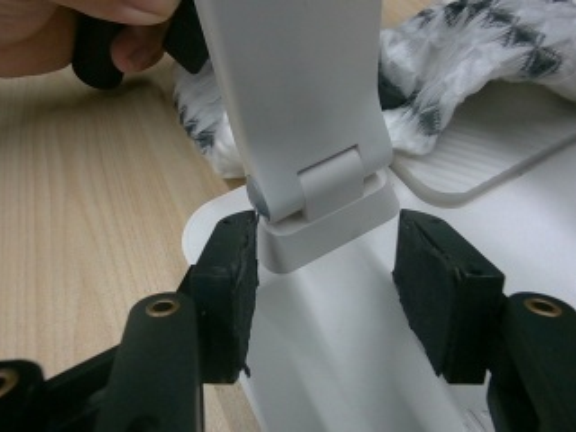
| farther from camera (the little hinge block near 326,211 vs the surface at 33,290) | The surface at 33,290. |
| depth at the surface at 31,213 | 162mm. |
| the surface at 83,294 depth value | 137mm. |
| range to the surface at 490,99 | 143mm. |
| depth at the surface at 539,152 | 127mm. |
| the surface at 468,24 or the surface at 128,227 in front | The surface at 468,24. |
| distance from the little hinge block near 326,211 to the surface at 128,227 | 85mm. |
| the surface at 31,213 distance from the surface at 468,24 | 178mm. |
